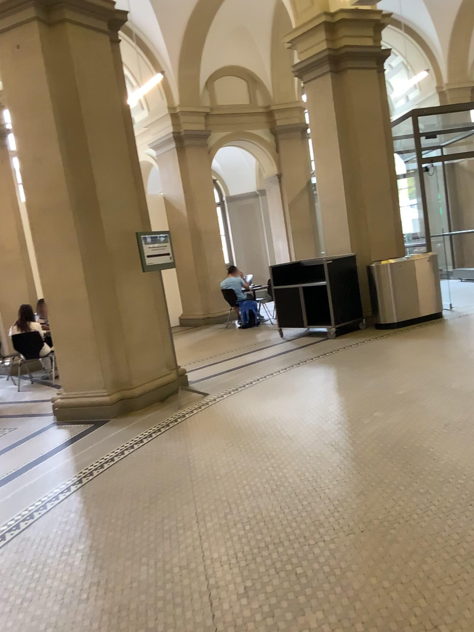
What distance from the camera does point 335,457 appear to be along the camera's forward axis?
3535 mm

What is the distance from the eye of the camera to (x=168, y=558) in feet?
8.66

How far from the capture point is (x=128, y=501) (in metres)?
3.35

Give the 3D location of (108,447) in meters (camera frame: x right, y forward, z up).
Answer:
(-1.08, 4.39, -1.10)

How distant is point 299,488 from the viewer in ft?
10.4

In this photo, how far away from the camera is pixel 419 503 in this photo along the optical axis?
2764 mm

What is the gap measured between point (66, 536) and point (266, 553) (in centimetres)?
124

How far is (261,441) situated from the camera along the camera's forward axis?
13.3 feet

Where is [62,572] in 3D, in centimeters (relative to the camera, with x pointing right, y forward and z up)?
(-89, 267, -131)

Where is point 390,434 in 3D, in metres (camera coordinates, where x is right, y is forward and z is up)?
(1.08, 3.75, -0.86)

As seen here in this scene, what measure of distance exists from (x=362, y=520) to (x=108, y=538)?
139 cm

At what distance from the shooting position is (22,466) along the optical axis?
4.23 meters

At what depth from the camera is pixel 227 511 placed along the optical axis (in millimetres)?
3021

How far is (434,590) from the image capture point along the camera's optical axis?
6.94ft

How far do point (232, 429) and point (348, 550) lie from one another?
6.73ft
